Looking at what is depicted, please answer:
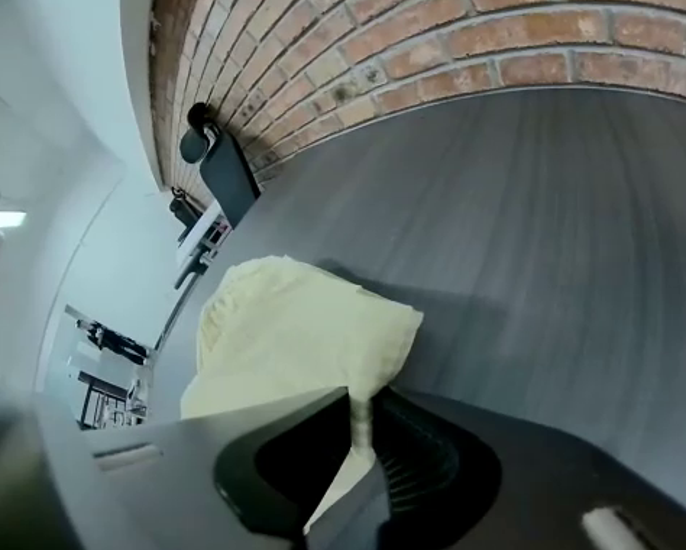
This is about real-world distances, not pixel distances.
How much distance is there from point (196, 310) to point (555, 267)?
0.596 meters

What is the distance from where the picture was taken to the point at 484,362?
10.5 cm

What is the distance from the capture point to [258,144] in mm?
743

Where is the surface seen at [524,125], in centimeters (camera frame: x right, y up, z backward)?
(20.4, 17.6, -17.3)

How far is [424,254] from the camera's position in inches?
6.81

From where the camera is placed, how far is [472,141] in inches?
8.27

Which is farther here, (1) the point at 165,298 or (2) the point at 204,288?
(1) the point at 165,298

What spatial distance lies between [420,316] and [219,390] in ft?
0.791

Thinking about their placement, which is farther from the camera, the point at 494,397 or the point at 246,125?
the point at 246,125

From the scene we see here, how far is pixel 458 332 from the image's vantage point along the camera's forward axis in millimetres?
124

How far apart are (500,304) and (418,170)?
192 millimetres

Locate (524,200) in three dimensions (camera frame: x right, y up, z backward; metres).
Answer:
(0.145, 0.062, -0.138)

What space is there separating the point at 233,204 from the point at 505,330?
102.8cm

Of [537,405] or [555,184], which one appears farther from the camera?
[555,184]

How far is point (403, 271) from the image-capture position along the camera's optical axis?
0.177 meters

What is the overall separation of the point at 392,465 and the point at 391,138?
413 mm

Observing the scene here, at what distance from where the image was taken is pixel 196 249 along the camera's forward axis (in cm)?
106.5

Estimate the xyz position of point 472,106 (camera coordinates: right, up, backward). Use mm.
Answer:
(190, 260, -249)

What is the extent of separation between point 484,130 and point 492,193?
122 mm

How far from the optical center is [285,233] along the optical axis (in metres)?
0.361

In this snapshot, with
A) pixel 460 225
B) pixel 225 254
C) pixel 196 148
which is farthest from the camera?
pixel 196 148

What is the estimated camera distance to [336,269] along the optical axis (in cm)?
23.1

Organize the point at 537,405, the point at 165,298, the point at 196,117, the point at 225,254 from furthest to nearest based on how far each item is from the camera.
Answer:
the point at 165,298, the point at 196,117, the point at 225,254, the point at 537,405
